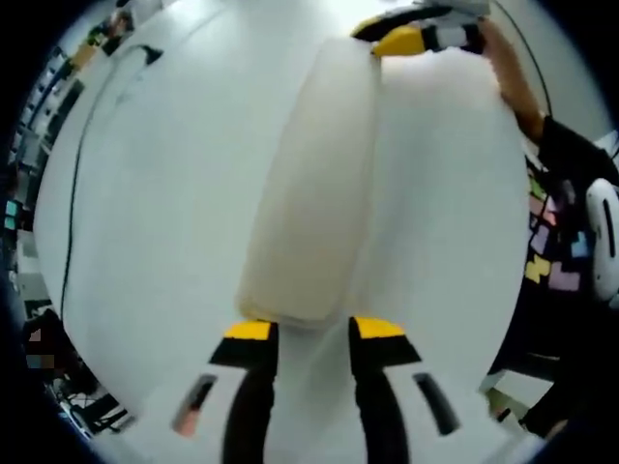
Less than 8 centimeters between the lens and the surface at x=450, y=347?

no

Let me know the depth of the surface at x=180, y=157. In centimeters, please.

Approximately 13.7 centimeters.

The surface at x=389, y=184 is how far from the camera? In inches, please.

The camera is 5.4 inches from the surface at x=389, y=184.

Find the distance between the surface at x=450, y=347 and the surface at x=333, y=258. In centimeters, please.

Roughly 13.5 centimeters in a straight line.

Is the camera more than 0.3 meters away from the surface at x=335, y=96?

no

